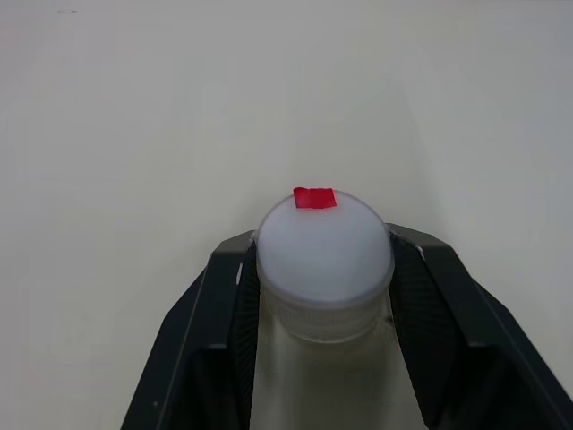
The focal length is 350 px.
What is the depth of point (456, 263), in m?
0.067
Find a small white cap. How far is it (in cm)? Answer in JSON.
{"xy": [325, 260], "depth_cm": 8.1}
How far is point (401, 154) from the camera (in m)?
0.131
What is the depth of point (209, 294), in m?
0.065
